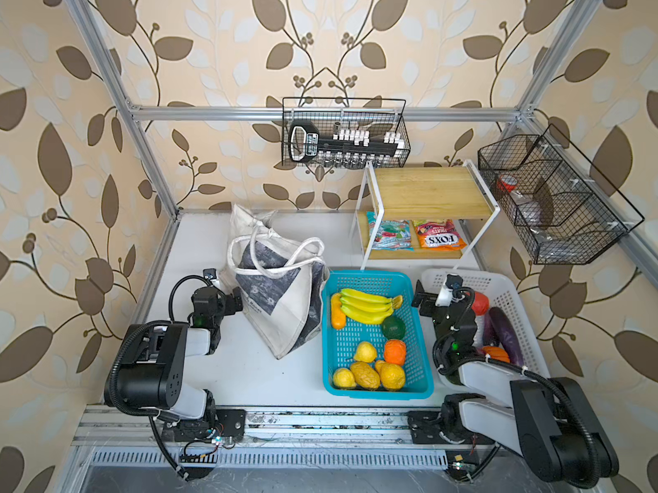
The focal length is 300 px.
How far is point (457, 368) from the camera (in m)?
0.647
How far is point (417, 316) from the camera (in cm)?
83.4
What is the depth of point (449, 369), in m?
0.664
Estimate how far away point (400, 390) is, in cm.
78.2
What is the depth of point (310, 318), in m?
0.850
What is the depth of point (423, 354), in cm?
77.1
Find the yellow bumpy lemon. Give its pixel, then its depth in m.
(364, 373), 0.792 m
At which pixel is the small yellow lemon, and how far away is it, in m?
(343, 378), 0.780 m
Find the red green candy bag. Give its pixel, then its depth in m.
(393, 235), 0.904 m
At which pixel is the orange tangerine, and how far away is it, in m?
(395, 351), 0.818 m
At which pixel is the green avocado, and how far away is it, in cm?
(393, 327), 85.6 cm
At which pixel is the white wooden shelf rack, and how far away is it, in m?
(400, 192), 0.818 m
